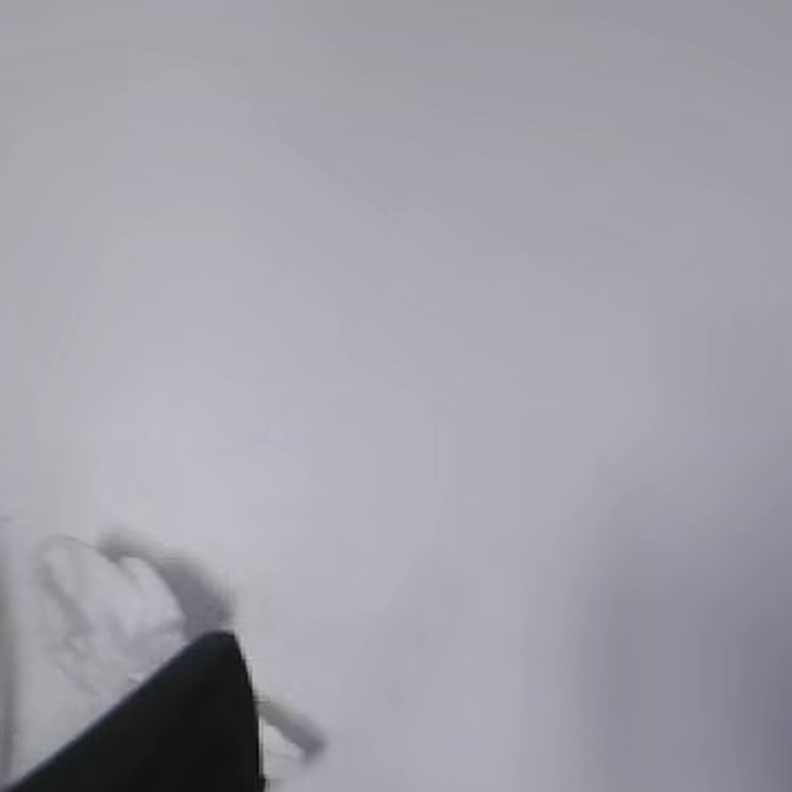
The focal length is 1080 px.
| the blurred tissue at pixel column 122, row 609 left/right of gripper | left |
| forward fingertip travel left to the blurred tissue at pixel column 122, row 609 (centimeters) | 19.1 |
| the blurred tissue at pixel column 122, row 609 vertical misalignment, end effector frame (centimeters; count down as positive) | 9.7 |
